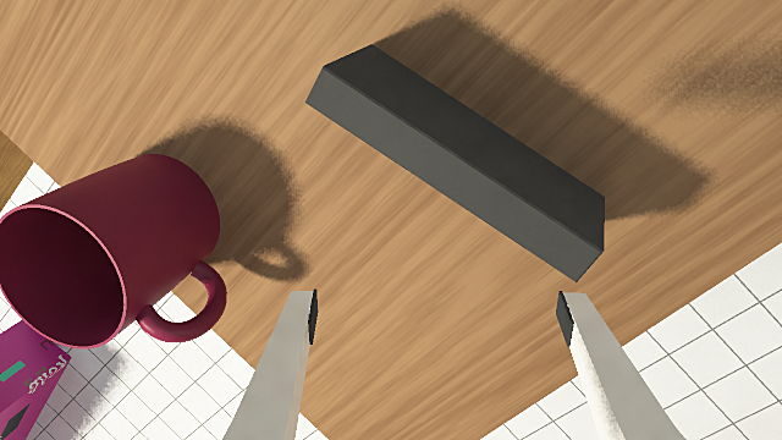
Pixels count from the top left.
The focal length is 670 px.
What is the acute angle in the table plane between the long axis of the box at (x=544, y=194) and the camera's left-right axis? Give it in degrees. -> roughly 30 degrees
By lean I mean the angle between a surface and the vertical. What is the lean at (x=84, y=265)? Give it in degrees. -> roughly 1 degree
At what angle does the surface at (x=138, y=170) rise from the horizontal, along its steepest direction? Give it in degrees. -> roughly 88 degrees
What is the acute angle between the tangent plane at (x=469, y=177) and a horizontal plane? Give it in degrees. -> roughly 0 degrees
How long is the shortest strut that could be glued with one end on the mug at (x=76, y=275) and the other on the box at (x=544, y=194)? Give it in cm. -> roughly 10.7cm
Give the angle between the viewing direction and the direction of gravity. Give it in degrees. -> roughly 28 degrees
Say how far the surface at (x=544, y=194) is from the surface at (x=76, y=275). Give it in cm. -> roughly 24.9cm
